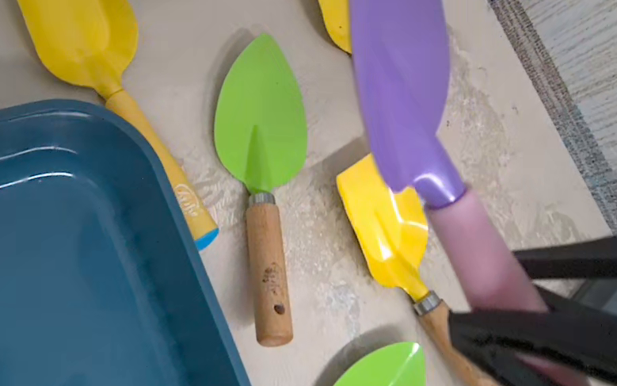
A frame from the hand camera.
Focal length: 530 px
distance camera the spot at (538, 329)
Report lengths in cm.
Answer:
16.5 cm
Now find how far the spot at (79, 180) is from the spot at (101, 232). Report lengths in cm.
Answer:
3.1 cm
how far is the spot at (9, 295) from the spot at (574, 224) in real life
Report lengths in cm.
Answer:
48.2 cm
